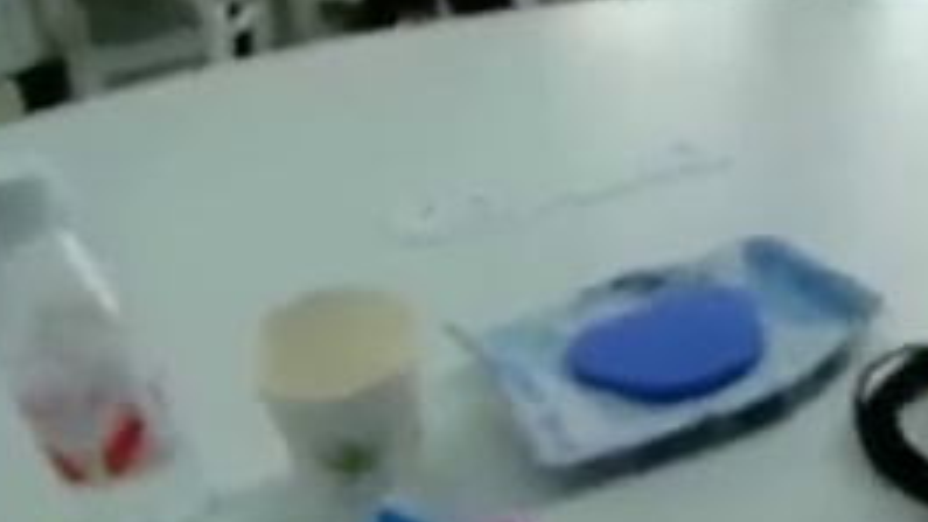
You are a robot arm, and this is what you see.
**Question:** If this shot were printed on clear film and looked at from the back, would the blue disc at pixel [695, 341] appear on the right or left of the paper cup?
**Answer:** left

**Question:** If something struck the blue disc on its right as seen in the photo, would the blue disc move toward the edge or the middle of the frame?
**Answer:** the middle

